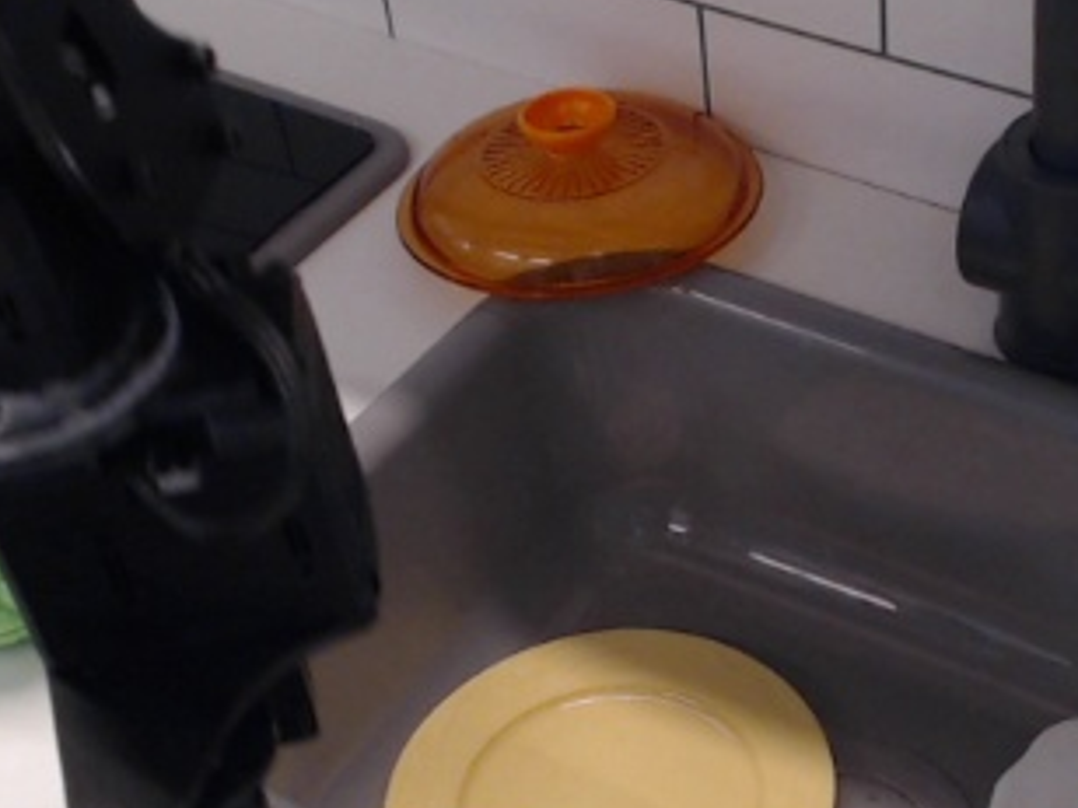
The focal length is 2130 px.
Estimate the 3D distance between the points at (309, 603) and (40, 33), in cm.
9.0
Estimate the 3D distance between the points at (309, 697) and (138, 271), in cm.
11.9
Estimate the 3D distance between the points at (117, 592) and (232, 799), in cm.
3.3
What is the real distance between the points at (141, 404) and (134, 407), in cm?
0.1
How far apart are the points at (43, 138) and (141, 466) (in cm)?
4.9
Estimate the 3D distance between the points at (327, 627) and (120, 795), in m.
0.04
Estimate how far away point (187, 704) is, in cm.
29.2
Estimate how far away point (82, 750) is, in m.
0.29
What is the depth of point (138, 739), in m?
0.29
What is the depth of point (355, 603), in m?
0.30
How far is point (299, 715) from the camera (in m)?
0.37
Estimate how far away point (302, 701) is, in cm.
36.9
